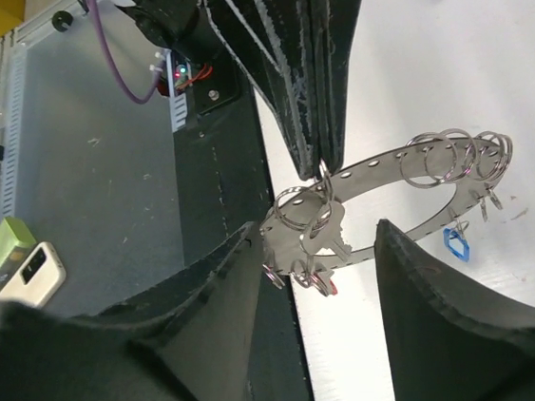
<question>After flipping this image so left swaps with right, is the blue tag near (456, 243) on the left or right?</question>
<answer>left</answer>
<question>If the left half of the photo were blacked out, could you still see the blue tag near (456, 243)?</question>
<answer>yes</answer>
